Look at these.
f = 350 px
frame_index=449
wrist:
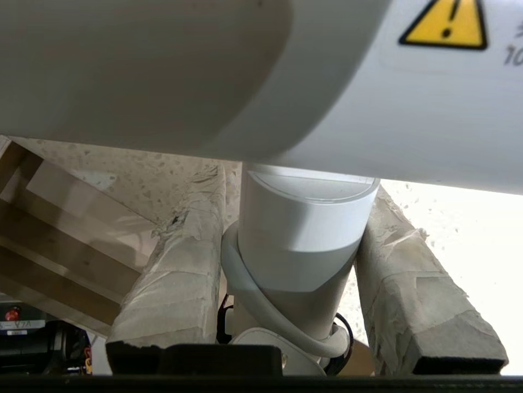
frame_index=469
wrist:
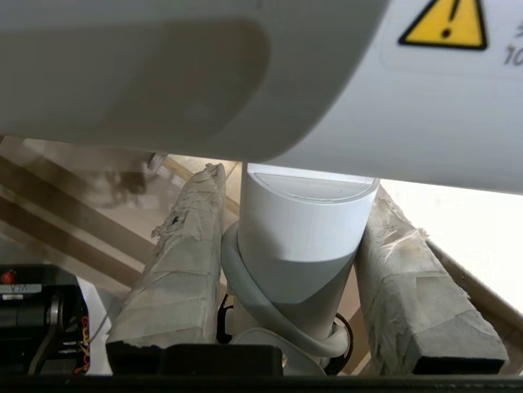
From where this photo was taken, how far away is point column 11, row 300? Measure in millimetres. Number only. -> 736
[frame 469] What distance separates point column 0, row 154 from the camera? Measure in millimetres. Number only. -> 645
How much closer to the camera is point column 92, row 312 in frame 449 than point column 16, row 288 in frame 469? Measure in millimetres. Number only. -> 109
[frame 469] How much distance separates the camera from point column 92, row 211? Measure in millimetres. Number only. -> 725
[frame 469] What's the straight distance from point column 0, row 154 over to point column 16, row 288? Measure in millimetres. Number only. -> 288
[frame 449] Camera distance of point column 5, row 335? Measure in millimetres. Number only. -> 756
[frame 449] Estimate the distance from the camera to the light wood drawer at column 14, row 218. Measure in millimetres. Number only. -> 679
